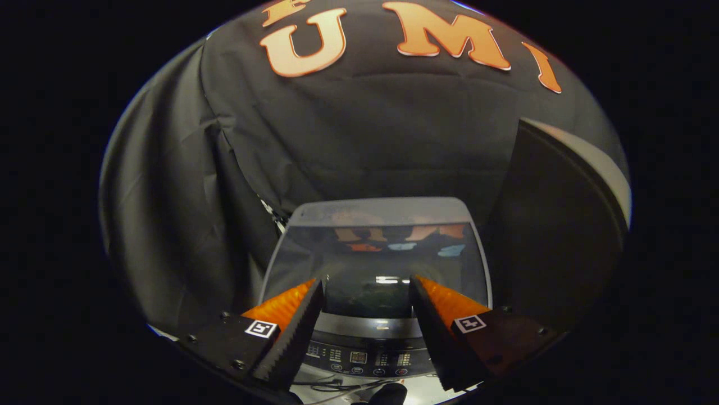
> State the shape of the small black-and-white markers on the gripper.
The markers are square.
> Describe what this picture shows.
A fisheye view shows a two-fingered gripper in front of a grey appliance with a dark glossy lid and a button panel, with black fabric and large orange letters behind it.
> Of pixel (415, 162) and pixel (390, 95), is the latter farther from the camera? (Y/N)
N.
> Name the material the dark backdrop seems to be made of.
Black fabric
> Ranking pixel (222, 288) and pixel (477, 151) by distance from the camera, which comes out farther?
Pixel (222, 288).
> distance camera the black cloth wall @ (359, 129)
49.9 cm.
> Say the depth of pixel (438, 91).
36.3 cm.
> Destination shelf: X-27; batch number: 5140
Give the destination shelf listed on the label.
The destination shelf is X-27.
